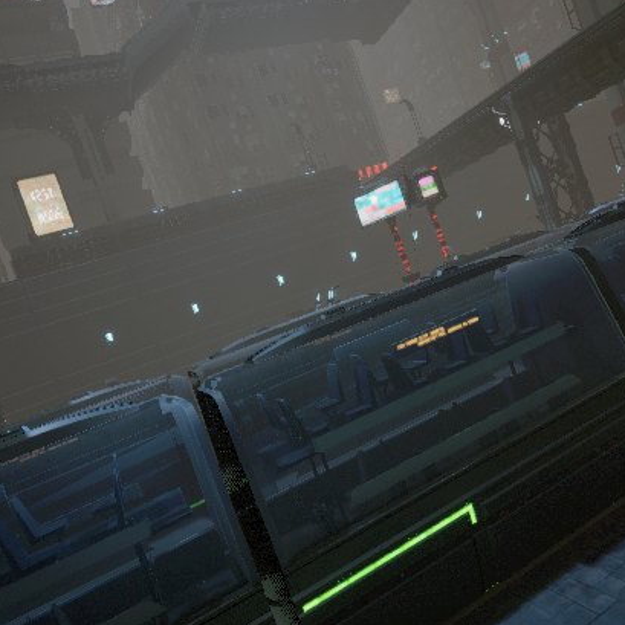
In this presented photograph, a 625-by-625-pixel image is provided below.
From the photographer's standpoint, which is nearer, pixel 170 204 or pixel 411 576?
pixel 411 576

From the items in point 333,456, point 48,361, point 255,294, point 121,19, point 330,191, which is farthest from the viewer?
point 121,19

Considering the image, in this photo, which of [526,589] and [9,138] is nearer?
[526,589]

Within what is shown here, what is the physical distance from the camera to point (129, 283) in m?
29.5

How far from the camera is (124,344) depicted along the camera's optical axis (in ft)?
96.1

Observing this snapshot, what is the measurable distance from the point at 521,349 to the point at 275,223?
26292 millimetres

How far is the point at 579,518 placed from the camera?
30.9ft

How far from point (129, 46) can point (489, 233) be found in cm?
3023

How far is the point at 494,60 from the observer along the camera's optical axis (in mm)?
48878

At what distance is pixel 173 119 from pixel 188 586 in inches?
1783

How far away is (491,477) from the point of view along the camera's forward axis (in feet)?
27.8

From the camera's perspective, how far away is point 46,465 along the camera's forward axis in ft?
88.8

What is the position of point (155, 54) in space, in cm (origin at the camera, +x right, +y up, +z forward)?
(-1086, 1768, 3300)

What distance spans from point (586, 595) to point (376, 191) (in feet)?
58.7

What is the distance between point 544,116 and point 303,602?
25.1 metres

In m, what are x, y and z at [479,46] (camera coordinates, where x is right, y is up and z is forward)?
(24.15, 38.88, 72.76)

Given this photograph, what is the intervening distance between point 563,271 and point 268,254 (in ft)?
80.1

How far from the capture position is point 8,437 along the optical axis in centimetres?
683

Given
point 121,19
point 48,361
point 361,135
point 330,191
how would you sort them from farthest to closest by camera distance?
point 121,19, point 361,135, point 330,191, point 48,361

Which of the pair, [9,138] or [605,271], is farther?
[9,138]

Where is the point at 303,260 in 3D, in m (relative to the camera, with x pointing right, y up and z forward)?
(-0.74, 3.64, 34.38)

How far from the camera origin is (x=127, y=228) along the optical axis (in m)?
30.3

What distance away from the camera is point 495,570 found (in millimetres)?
8595
